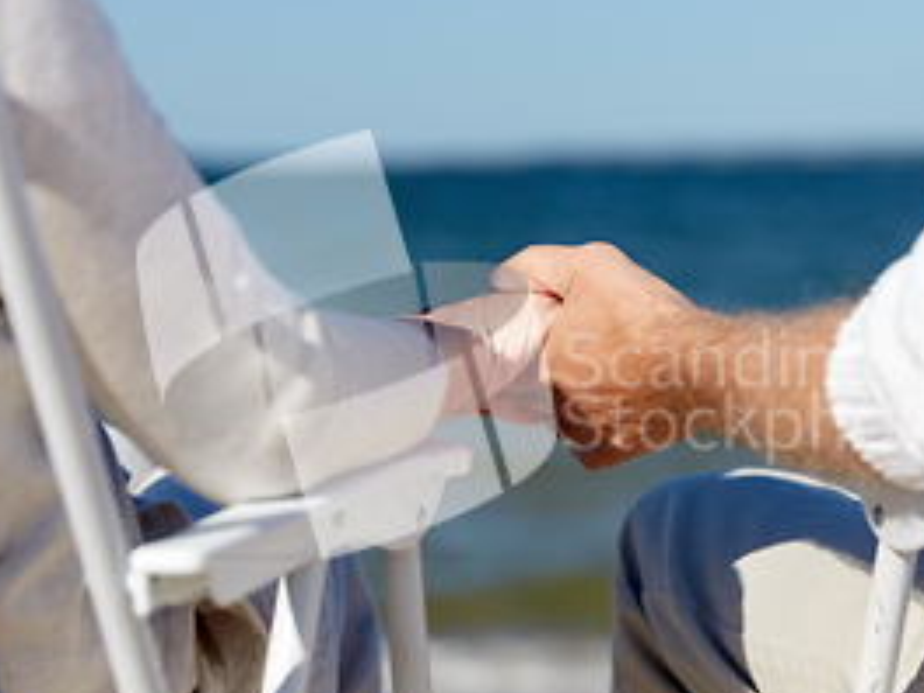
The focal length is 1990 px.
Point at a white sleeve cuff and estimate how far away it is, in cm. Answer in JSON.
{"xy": [869, 407], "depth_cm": 119.3}
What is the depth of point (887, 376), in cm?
117.7
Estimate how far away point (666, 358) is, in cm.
139.3
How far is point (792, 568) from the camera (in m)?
1.410
